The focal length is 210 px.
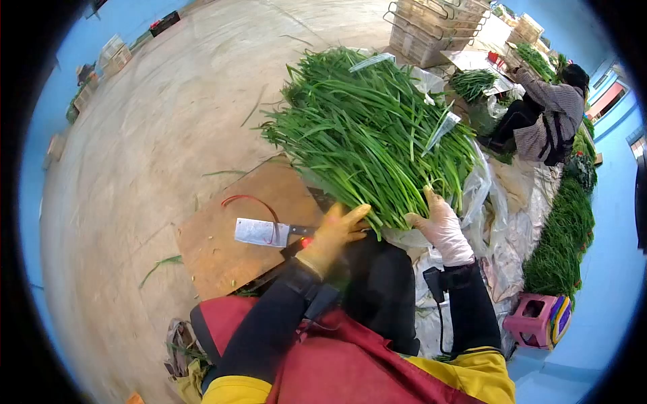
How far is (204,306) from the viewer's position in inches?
14.80

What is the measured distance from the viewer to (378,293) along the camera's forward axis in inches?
15.80

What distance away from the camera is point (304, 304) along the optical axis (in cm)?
30.9

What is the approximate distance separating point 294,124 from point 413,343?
2.085 ft

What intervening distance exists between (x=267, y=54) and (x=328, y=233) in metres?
1.459

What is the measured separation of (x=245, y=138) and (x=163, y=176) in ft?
1.779

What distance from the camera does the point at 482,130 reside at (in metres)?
0.958

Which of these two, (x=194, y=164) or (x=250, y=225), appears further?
(x=194, y=164)

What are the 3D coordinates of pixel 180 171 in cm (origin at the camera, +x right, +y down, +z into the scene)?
(-85.2, -16.5, 88.3)

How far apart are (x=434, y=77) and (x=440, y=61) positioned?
126.6 cm

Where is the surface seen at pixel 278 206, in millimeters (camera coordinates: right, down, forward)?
(-170, 12, 596)

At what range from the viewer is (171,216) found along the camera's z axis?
782 mm

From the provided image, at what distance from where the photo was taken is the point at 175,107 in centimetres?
99.2

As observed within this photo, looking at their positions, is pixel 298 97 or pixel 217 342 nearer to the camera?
pixel 217 342

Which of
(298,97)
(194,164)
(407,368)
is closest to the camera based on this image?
(407,368)

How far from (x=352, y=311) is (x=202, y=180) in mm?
935

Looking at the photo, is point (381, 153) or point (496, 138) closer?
point (381, 153)

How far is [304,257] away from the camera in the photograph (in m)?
0.349

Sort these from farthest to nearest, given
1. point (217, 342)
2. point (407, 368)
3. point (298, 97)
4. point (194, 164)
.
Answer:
point (194, 164), point (298, 97), point (217, 342), point (407, 368)

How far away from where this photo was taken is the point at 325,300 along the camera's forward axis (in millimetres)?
311

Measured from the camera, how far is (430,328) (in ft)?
2.530

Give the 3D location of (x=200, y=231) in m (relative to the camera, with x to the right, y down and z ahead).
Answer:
(-0.444, 0.096, 0.563)

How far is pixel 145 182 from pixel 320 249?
1.204m
